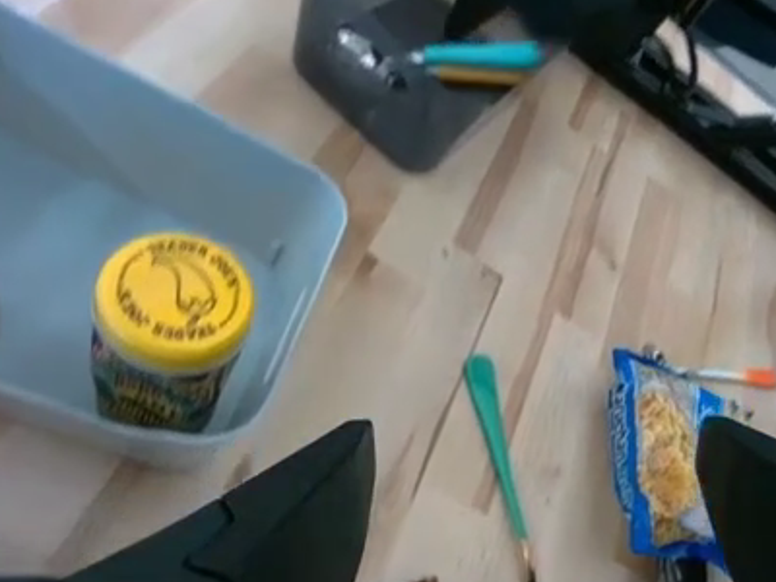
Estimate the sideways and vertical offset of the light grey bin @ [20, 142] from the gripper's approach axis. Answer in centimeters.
23.6 cm left / 3.9 cm up
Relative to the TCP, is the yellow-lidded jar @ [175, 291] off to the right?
No
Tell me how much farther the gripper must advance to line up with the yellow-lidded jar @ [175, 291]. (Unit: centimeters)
10.2 cm
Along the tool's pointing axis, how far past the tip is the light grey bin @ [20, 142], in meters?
0.220 m
